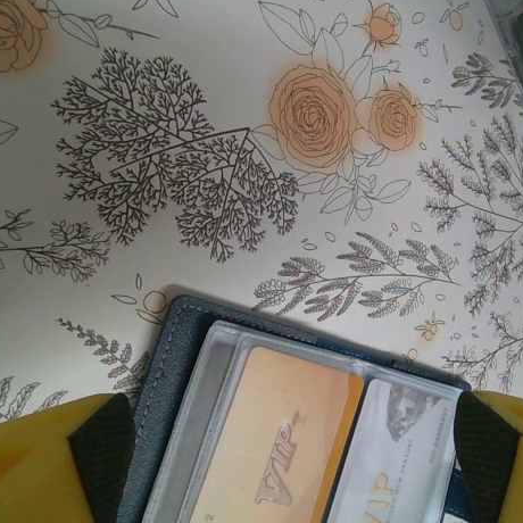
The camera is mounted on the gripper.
sideways offset of the card holder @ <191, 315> from fingertips	Left: 3.2 cm.
approach-axis distance from the jaw tips to the card holder	5.1 cm.
sideways offset of the tan card @ <276, 457> from fingertips	Left: 0.5 cm.
